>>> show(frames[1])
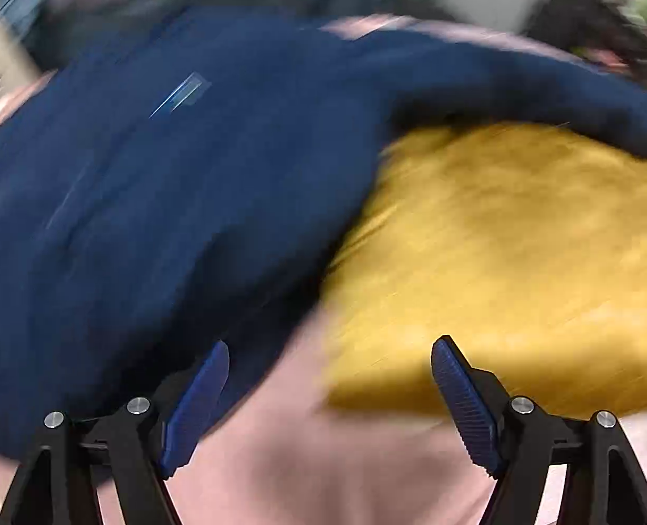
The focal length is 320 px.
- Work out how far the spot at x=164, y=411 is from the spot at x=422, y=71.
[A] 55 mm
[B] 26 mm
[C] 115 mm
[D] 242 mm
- D
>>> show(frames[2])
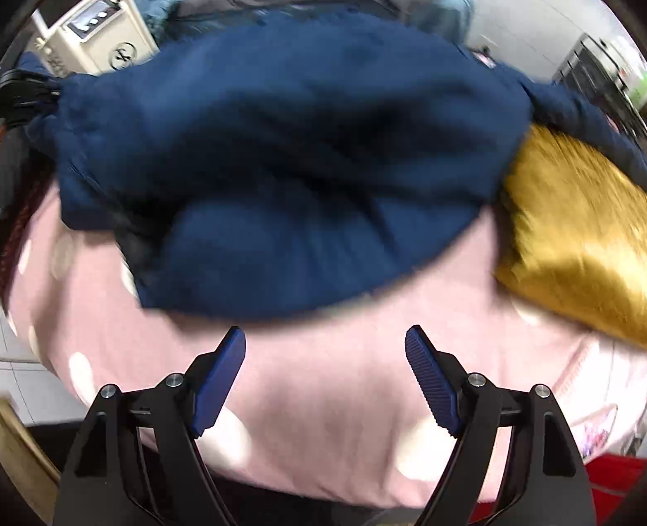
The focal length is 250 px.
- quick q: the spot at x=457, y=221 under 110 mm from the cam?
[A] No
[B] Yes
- A
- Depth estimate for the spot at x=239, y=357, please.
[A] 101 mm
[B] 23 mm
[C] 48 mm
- A
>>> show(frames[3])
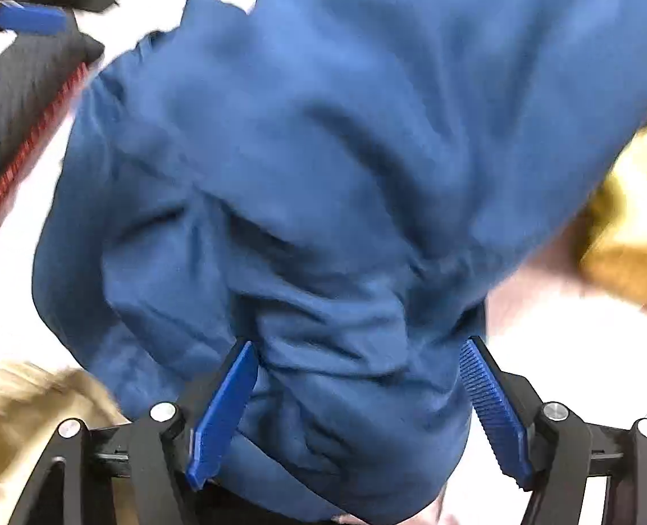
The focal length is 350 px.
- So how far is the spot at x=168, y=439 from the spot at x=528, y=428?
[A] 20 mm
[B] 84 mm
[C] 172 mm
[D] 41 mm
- B
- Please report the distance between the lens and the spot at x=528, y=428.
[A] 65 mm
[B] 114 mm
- A
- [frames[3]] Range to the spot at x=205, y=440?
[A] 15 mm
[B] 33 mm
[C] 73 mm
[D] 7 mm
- C
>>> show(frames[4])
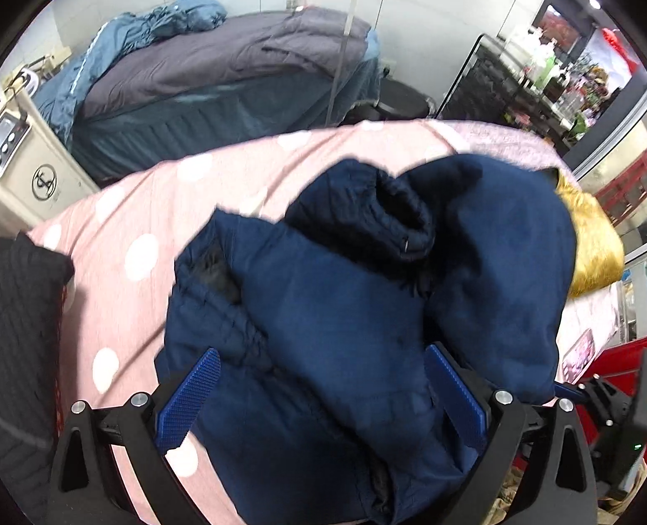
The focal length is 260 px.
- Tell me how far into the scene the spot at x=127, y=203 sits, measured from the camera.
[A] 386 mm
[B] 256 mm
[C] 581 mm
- A
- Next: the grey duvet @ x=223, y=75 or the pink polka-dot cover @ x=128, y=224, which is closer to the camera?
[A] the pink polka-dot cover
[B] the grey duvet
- A
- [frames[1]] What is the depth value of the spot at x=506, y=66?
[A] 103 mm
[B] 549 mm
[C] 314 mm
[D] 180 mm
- D
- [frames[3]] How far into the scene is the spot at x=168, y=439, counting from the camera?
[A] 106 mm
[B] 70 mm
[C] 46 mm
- B
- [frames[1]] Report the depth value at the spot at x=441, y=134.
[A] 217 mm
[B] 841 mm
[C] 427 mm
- A
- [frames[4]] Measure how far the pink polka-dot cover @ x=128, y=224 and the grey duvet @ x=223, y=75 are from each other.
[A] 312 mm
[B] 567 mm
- B
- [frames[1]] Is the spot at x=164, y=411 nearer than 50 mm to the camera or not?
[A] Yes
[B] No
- B
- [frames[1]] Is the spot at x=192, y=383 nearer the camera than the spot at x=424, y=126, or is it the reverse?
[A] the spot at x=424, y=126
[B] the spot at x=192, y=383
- B
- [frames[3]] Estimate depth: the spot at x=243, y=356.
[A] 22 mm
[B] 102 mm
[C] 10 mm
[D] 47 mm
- B
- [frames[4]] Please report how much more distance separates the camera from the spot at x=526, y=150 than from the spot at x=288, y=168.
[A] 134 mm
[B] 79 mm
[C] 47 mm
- B
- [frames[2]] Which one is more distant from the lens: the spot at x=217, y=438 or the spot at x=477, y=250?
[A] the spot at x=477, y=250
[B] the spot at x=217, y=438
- A
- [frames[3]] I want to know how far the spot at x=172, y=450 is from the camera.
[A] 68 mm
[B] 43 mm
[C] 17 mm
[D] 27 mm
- A
